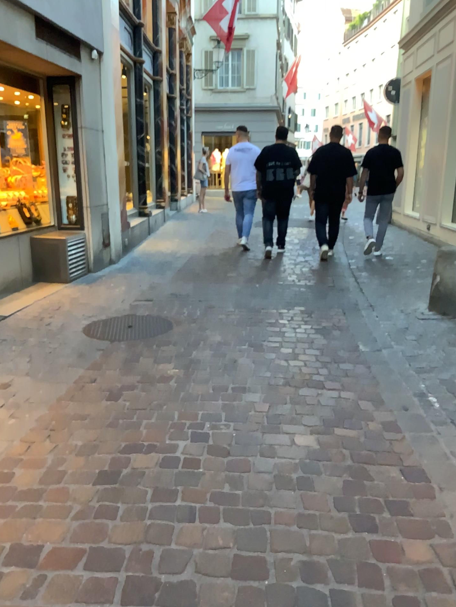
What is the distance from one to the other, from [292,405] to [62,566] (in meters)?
1.42

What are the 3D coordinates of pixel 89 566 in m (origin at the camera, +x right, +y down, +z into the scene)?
(-0.44, 0.83, 1.63)

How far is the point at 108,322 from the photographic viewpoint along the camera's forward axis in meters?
4.18

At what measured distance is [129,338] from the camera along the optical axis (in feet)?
12.3

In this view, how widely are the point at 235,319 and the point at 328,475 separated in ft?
7.24

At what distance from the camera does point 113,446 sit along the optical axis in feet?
7.62

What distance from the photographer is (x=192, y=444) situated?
234 centimetres

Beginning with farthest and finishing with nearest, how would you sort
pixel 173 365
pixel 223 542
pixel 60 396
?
pixel 173 365, pixel 60 396, pixel 223 542

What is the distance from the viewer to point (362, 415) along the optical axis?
2.65 m

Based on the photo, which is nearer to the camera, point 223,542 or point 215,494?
point 223,542

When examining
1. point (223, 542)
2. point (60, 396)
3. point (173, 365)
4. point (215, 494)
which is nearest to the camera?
point (223, 542)

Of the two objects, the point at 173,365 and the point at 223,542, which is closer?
the point at 223,542

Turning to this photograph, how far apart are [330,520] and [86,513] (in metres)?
0.88

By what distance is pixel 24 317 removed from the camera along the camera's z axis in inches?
170

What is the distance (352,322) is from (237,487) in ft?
8.03

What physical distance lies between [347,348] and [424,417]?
0.99 m

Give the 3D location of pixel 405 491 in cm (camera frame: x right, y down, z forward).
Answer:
(70, 75, 204)

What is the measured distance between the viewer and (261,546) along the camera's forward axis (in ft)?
5.62

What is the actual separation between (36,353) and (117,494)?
179 centimetres

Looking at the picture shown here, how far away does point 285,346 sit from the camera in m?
3.59

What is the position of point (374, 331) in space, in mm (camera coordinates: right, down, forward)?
(1123, 219, 3955)

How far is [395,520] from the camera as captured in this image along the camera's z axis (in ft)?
6.17

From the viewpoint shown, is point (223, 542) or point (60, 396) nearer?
point (223, 542)
